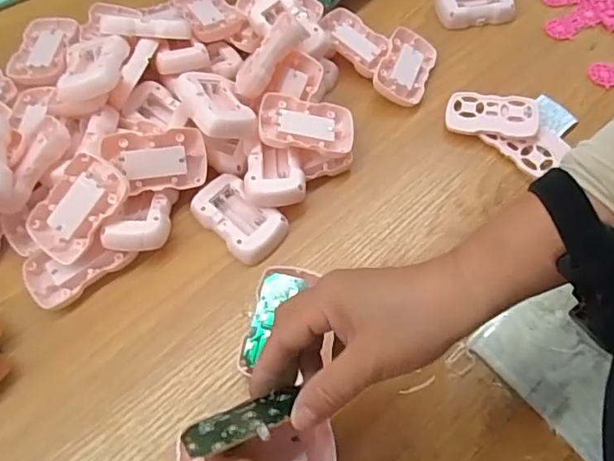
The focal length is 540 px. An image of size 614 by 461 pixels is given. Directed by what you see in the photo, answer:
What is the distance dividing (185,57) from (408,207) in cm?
27.9

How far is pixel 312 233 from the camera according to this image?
51.0 cm

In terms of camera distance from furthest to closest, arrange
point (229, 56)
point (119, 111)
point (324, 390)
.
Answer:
point (229, 56) > point (119, 111) > point (324, 390)

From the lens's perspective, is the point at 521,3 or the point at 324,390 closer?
the point at 324,390

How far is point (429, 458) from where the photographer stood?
421 mm

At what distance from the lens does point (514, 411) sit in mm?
428

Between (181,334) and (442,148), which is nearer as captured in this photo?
(181,334)

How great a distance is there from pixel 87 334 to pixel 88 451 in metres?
0.09

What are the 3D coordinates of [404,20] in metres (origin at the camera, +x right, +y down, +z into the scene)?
(0.125, -0.268, 0.644)

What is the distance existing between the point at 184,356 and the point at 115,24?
332mm

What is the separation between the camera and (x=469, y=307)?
0.29 m

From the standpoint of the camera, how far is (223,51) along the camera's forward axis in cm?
59.7

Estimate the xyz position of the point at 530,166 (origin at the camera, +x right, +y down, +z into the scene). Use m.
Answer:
(0.222, -0.064, 0.518)

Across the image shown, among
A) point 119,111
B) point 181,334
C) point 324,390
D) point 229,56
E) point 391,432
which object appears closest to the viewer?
point 324,390

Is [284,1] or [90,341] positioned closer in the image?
[90,341]

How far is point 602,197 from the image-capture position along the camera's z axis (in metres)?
0.28

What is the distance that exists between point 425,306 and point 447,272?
0.075 feet

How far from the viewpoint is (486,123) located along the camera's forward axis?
21.04 inches

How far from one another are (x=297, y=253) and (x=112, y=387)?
181mm

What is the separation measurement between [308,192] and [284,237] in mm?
52

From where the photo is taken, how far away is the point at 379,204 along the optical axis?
51.8 centimetres

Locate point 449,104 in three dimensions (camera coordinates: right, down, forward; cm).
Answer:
(15.4, -13.7, 55.7)

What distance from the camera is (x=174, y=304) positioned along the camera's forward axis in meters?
0.48
